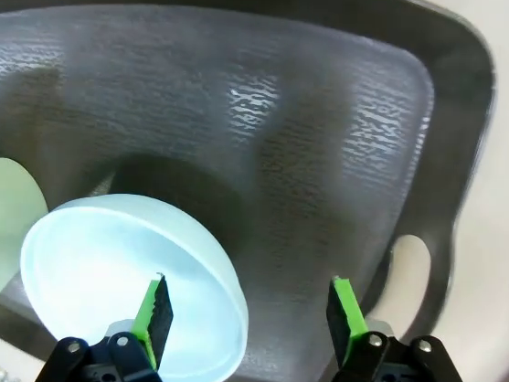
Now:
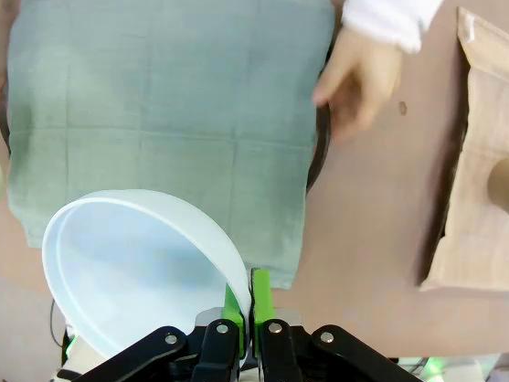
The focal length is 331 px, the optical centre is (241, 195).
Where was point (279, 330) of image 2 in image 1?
on the gripper
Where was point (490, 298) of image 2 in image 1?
out of view
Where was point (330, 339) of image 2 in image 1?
on the gripper
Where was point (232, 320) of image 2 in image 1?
on the gripper
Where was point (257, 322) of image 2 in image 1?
on the gripper
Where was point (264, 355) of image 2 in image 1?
on the gripper
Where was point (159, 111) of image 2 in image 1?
hidden
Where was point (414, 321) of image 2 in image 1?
out of view
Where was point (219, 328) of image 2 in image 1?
on the gripper
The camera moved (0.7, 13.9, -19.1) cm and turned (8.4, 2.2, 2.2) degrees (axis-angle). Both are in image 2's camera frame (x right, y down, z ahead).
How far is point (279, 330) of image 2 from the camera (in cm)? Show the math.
Match in image 1: it moves with the camera, so can't triangulate
Depth by eye: about 10.3 cm
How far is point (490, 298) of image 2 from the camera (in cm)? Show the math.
Match in image 1: out of view, so can't triangulate
Depth by eye: about 40.0 cm
